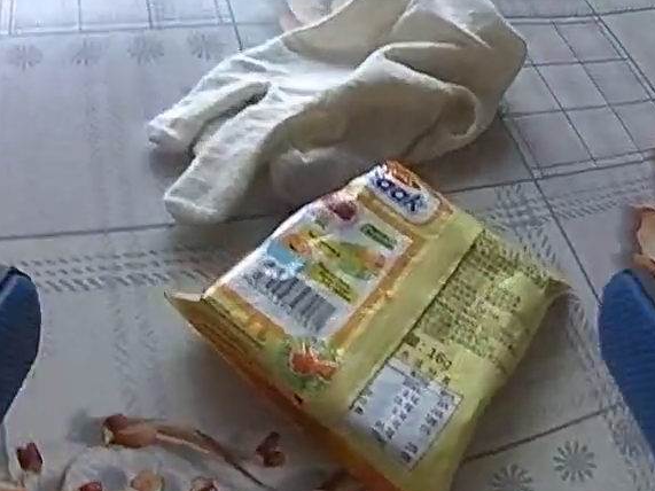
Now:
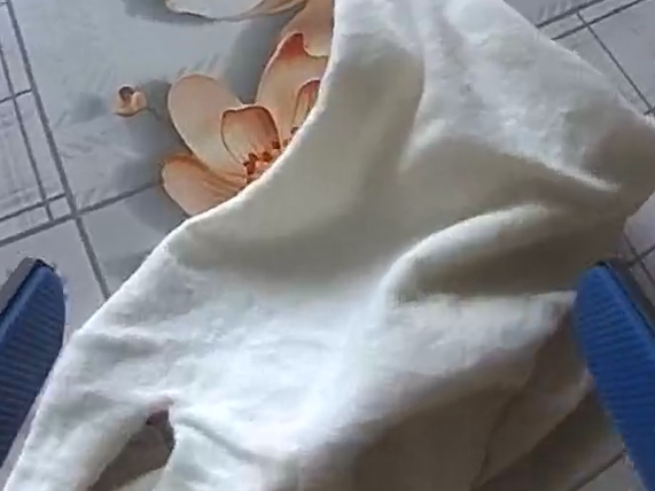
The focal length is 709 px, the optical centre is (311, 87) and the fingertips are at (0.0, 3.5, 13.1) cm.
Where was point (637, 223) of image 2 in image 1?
[510, 97]
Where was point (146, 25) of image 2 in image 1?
out of view
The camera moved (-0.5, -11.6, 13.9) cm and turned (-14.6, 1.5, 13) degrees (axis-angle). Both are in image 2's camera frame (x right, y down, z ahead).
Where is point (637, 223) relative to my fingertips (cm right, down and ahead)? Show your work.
Same point in image 1: (510, 97)
Lens distortion: noticeable, but triangulation still works here
Corrected for the turn = (510, 97) rotated by (14.6, -1.5, -13) degrees = (473, -130)
Parallax in y = -130 - 223 = -353 px
Pixels from centre = -130 - 87 = -217 px
Depth = (focal length * move down - pixels from centre * move ahead) / parallax = (709 * (-11.6) - (-217) * 13.9) / (-353) = (-8224.4 - (-3016.3)) / (-353) = -5208.1 / (-353) = 14.8 cm
Right of the camera ≈ 7.5 cm
Down from the camera ≈ 3.1 cm
From the fingertips = (right, down, depth) - fingertips = (7.5, 3.1, 14.8) - (0.0, 3.5, 13.1) = (7.5, -0.4, 1.7) cm
Is that point where the fingertips would close? no
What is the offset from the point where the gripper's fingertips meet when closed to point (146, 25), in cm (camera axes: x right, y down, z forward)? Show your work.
Same point in image 1: out of view, so can't triangulate
Depth by eye ≈ 16.5 cm
Right of the camera = (x - centre x) * depth / focal length = (146 - 311) * 16.5 / 709 = -3.8 cm
Down from the camera = (y - centre y) * depth / focal length = (25 - 87) * 16.5 / 709 = -1.4 cm
From the fingertips = (right, down, depth) - fingertips = (-3.8, -1.4, 16.5) - (0.0, 3.5, 13.1) = (-3.8, -4.9, 3.4) cm
Is that point where the fingertips would close? no
